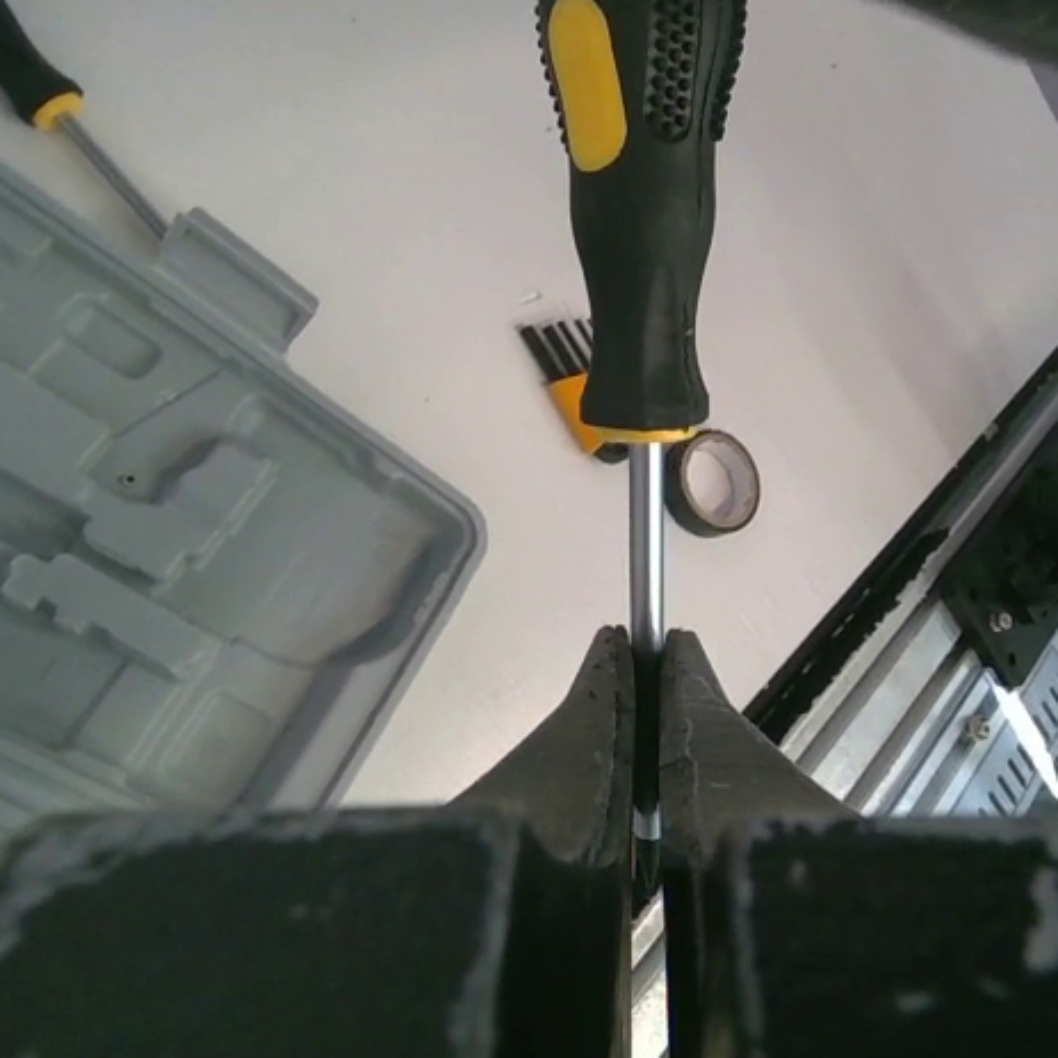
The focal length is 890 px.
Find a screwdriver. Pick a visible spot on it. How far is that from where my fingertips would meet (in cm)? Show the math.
Where the fingertips would meet: at (650, 653), depth ≈ 14.9 cm
Screwdriver: at (10, 51), depth ≈ 23.7 cm
Forward = object depth - fingertip depth = 23.7 - 14.9 = 8.8 cm
Right of the fingertips ≈ -17.4 cm
Down from the fingertips ≈ -15.1 cm
Straight-line distance = sqrt(forward^2 + right^2 + down^2) = sqrt(8.8^2 + (-17.4)^2 + (-15.1)^2) = 24.7 cm
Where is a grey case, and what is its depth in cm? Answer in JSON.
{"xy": [192, 575], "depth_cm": 24.5}
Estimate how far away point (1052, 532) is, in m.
0.454
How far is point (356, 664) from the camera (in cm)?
25.6
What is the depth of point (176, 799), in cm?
23.3
